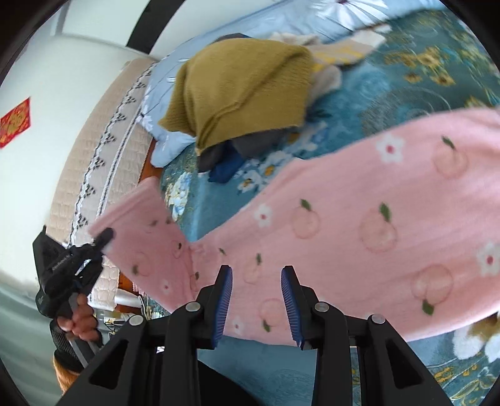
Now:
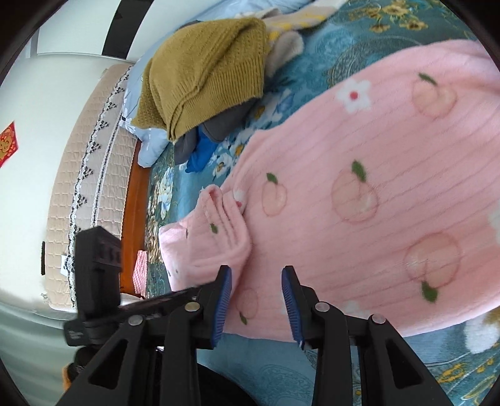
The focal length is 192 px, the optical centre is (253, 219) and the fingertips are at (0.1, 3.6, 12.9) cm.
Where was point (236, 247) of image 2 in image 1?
[266, 261]
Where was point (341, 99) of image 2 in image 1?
[379, 150]
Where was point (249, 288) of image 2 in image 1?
[274, 299]
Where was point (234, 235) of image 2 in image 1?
[264, 251]
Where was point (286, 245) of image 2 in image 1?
[314, 264]
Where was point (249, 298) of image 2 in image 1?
[274, 308]
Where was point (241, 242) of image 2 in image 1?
[270, 258]
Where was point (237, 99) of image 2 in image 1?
[277, 124]
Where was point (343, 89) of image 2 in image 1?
[382, 141]
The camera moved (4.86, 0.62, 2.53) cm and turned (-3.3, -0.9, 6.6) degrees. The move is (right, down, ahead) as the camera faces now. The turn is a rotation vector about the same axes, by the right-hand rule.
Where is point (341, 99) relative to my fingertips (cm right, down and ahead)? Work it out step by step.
In image 1: (379, 150)
Lens distortion: too large to triangulate
Estimated depth ≈ 13.2 cm
Right of the camera ≈ 7.7 cm
Down from the camera ≈ -10.6 cm
Offset = (right, down, depth) - fingertips = (7.7, -10.6, 13.2) - (0.1, 3.6, 12.9) = (7.6, -14.2, 0.3) cm
Between the fingers? no
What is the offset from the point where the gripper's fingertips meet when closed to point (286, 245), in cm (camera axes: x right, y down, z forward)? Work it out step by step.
In image 1: (314, 264)
Lens distortion: too large to triangulate
Estimated depth ≈ 19.1 cm
Right of the camera = (x - centre x) × depth / focal length = (286 - 253) × 19.1 / 192 = 3.3 cm
Down from the camera = (y - centre y) × depth / focal length = (245 - 219) × 19.1 / 192 = 2.6 cm
Offset = (right, down, depth) - fingertips = (3.3, 2.6, 19.1) - (0.1, 3.6, 12.9) = (3.2, -1.0, 6.2) cm
Between the fingers? no
